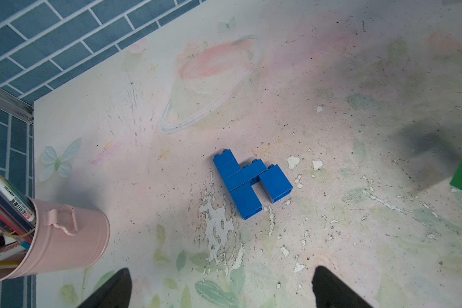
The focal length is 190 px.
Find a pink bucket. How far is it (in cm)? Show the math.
Pixel: (72, 230)
Opposite edges: (35, 199), (47, 272)
Span in the image = sqrt((47 - 35)^2 + (272 - 199)^2) = 74 px
True span: about 9.2 cm
Depth = focal length * true span / span in the image = 190 * 9.2 / 74 = 23.6 cm
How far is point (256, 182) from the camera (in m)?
0.294
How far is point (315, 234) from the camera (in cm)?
25.4
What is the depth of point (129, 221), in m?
0.320
